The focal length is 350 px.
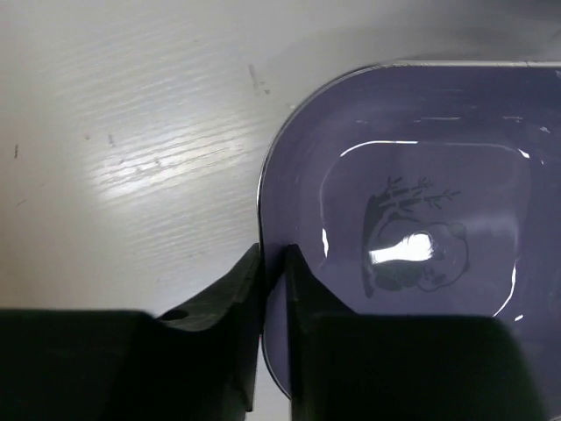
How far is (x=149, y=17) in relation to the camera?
136 mm

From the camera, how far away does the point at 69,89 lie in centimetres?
14.6

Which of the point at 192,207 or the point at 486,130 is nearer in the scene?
the point at 486,130

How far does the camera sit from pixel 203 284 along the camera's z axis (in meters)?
0.167

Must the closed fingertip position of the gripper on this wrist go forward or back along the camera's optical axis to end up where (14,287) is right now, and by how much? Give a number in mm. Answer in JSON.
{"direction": "forward", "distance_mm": 25}

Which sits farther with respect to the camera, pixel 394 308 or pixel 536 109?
pixel 394 308

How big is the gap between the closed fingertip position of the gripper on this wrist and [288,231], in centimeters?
1.1

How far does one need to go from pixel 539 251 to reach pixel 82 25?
21.4 centimetres

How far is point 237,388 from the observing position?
2.46 inches

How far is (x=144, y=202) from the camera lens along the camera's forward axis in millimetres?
158

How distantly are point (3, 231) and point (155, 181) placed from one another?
3.30 inches

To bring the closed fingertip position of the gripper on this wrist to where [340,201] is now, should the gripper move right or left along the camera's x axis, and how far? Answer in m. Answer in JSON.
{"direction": "right", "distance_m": 0.028}

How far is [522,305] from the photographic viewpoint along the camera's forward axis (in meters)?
0.154

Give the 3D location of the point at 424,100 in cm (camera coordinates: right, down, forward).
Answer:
(5.4, -4.3, 13.6)

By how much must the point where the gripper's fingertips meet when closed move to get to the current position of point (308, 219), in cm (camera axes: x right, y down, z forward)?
(1.5, -1.4, 0.3)

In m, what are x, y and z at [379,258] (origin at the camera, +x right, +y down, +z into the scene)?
(0.040, 0.022, 0.153)

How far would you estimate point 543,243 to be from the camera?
0.147 m

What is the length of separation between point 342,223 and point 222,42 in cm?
9.0

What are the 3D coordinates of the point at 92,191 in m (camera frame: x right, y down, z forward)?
(-0.091, -0.008, 0.158)

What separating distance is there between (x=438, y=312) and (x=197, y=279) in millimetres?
115

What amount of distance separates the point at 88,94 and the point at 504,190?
0.593ft

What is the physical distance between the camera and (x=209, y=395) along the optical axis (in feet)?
0.178

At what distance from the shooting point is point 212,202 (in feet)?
0.511
